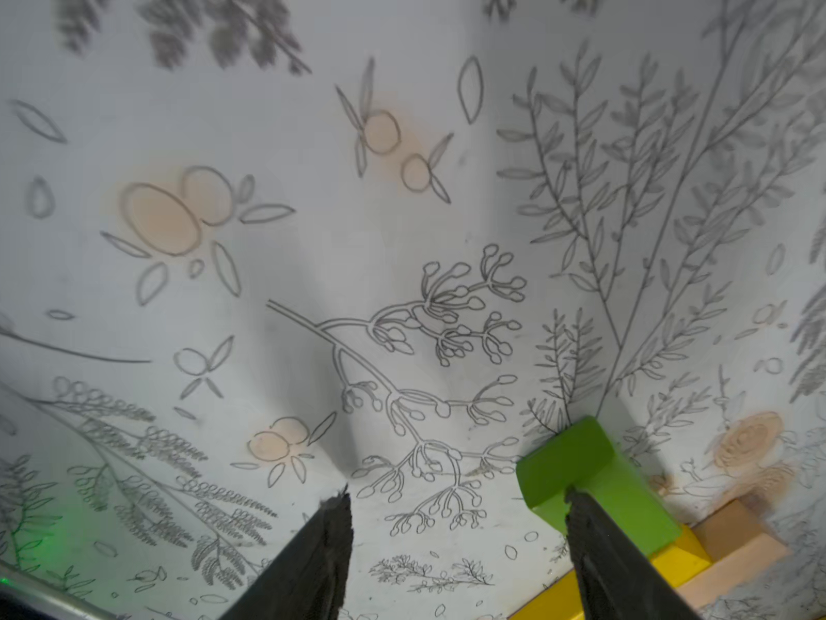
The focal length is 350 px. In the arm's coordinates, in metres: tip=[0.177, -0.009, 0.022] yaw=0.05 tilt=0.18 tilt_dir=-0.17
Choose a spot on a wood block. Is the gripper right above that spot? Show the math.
Wood block: at (741, 543)
Going straight down, the gripper lands at: (442, 460)
Gap right in the picture ~ 0.119 m
Gap up in the picture ~ -0.055 m
Picture right, in the arm's axes = (cos(yaw), sin(yaw)) = (cos(0.05), sin(0.05)) = (0.999, 0.050)
Picture up, in the arm's axes = (-sin(yaw), cos(yaw)) = (-0.050, 0.999)
Move = gap right * picture right + gap up * picture up = 0.119 * (0.999, 0.050) + (-0.055) * (-0.050, 0.999) = (0.122, -0.049) m
Target = tip + move = (0.177, -0.009) + (0.122, -0.049) = (0.299, -0.058) m
Length of the move = sqrt(0.122**2 + (-0.049)**2) = 0.131 m
Lined up (within 0.02 m)? 0.131 >= 0.02, so no
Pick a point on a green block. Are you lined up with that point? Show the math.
Green block: at (578, 459)
Going straight down, the gripper lands at: (442, 460)
Gap right in the picture ~ 0.039 m
Gap up in the picture ~ 0.004 m
Picture right, in the arm's axes = (cos(yaw), sin(yaw)) = (cos(0.05), sin(0.05)) = (0.999, 0.050)
Picture up, in the arm's axes = (-sin(yaw), cos(yaw)) = (-0.050, 0.999)
Move = gap right * picture right + gap up * picture up = 0.039 * (0.999, 0.050) + 0.004 * (-0.050, 0.999) = (0.039, 0.006) m
Target = tip + move = (0.177, -0.009) + (0.039, 0.006) = (0.216, -0.003) m
Length of the move = sqrt(0.039**2 + 0.006**2) = 0.039 m
Lined up (within 0.02 m)? 0.039 >= 0.02, so no
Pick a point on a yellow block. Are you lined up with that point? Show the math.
Yellow block: at (682, 560)
Going straight down, the gripper lands at: (442, 460)
Gap right in the picture ~ 0.093 m
Gap up in the picture ~ -0.058 m
Picture right, in the arm's axes = (cos(yaw), sin(yaw)) = (cos(0.05), sin(0.05)) = (0.999, 0.050)
Picture up, in the arm's axes = (-sin(yaw), cos(yaw)) = (-0.050, 0.999)
Move = gap right * picture right + gap up * picture up = 0.093 * (0.999, 0.050) + (-0.058) * (-0.050, 0.999) = (0.096, -0.053) m
Target = tip + move = (0.177, -0.009) + (0.096, -0.053) = (0.273, -0.062) m
Length of the move = sqrt(0.096**2 + (-0.053)**2) = 0.110 m
Lined up (within 0.02 m)? 0.110 >= 0.02, so no
